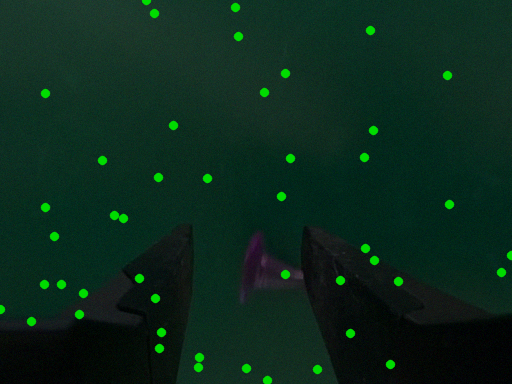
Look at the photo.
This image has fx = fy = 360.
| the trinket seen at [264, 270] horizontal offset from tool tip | Right by 0.004 metres. |
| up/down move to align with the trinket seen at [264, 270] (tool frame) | Down by 0.016 metres. |
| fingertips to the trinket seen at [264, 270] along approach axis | 0.011 metres. |
